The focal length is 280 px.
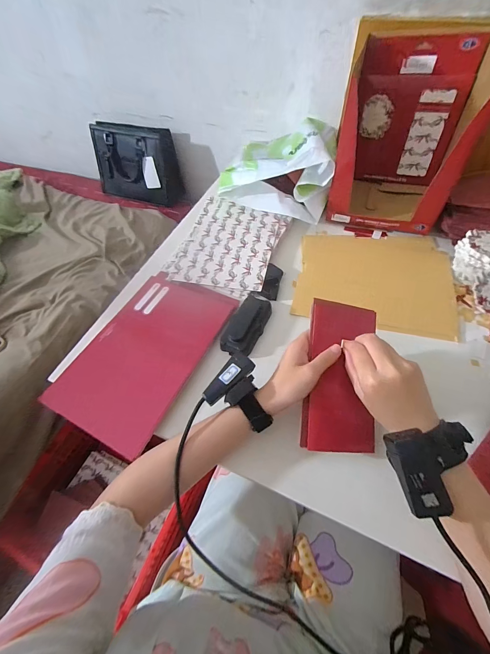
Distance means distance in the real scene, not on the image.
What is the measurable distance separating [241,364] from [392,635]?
377mm

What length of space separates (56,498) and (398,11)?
123.3cm

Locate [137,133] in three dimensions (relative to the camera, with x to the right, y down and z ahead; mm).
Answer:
(-310, -555, 809)

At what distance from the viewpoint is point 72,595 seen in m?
0.22

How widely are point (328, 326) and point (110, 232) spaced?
2.216ft

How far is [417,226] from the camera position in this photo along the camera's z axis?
1.777ft

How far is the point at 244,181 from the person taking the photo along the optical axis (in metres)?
0.56

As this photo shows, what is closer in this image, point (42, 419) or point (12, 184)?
point (42, 419)

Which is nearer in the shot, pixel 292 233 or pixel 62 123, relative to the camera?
pixel 292 233

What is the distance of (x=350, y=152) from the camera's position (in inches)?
19.10

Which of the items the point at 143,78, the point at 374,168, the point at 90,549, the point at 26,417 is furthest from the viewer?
the point at 143,78

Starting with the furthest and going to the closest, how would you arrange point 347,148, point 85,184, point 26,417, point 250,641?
1. point 85,184
2. point 26,417
3. point 347,148
4. point 250,641

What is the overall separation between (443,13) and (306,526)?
89.2 centimetres

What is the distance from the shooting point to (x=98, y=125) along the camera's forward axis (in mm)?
838

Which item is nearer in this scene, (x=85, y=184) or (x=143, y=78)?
(x=143, y=78)

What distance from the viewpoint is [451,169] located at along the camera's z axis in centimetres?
44.9

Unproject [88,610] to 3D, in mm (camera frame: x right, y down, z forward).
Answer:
(-124, 225, 223)

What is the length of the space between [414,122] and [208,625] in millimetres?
887

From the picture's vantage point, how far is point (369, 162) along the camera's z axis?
0.64 meters

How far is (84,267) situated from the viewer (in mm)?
714

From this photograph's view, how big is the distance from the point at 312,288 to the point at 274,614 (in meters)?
0.47

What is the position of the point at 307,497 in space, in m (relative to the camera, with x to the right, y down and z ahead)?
(0.076, 0.208, 0.344)

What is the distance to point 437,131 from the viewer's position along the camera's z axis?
0.56m
